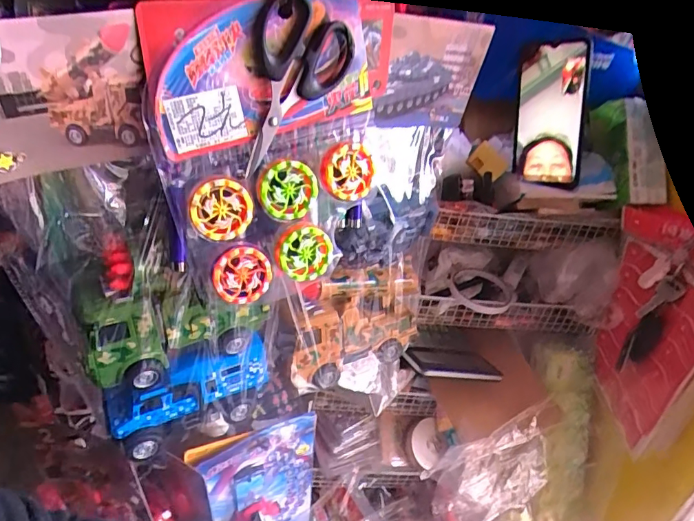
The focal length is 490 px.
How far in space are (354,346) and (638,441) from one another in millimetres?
346

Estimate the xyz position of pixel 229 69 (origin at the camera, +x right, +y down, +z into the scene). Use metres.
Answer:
(-0.074, -0.121, 0.309)

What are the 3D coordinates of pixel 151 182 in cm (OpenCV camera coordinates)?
(-14.7, -5.8, 36.4)

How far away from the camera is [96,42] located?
0.262 meters

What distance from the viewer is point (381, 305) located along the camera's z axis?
0.515 metres

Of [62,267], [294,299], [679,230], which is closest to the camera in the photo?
[62,267]

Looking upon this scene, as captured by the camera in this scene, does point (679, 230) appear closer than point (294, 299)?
No

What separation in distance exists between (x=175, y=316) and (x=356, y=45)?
0.801ft

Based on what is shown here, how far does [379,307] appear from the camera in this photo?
0.515 meters

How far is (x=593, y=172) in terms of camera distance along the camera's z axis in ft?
1.899

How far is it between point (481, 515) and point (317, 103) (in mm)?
533

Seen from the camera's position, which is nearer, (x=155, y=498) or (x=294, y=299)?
(x=294, y=299)

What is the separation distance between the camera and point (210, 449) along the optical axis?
0.501m

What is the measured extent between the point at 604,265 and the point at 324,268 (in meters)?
0.415

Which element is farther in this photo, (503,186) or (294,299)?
(503,186)

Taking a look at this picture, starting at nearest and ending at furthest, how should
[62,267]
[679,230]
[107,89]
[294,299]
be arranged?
[107,89]
[62,267]
[294,299]
[679,230]

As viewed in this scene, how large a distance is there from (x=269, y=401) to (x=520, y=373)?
1.196 feet

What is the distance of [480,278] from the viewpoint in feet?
2.211

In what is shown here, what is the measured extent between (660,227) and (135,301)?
1.782 ft

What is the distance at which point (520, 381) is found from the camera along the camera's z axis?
2.252 ft

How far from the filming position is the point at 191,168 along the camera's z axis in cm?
32.9

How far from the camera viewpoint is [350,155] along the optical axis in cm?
35.9

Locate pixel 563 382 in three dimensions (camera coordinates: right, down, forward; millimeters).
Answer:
(291, 163, 653)
